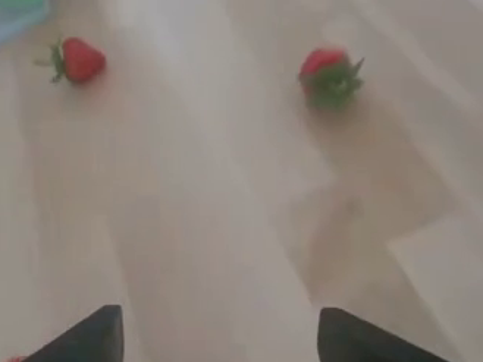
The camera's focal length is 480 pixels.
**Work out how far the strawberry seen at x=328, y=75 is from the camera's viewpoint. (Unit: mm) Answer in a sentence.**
From where the picture was taken, the strawberry seen at x=328, y=75 is about 296 mm away.

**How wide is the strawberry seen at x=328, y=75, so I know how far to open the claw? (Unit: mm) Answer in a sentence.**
The real-world width of the strawberry seen at x=328, y=75 is close to 37 mm.

